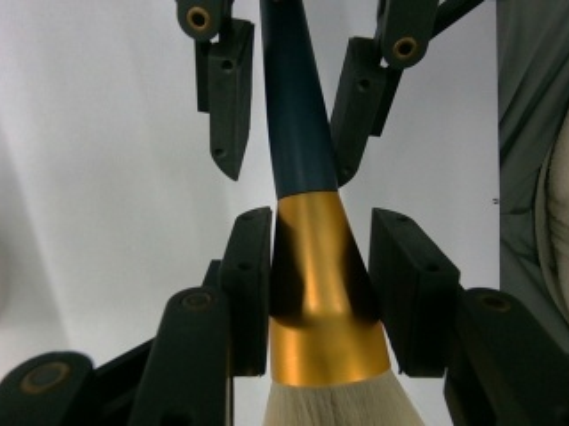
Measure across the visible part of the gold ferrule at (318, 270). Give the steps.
True size ≈ 3.8 cm
Edge pixels: (309, 194), (332, 384)
Size in pixels = √((332 - 309)² + (384 - 194)²) = 191 px
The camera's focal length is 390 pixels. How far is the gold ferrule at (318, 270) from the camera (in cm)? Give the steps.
Depth = focal length · true size / size in pixels = 390 · 3.8 / 191 = 7.8 cm
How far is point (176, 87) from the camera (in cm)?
18.1
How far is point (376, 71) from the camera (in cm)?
9.8
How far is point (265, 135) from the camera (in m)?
0.185
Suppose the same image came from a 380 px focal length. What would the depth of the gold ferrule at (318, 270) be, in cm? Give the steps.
Depth = focal length · true size / size in pixels = 380 · 3.8 / 191 = 7.6 cm
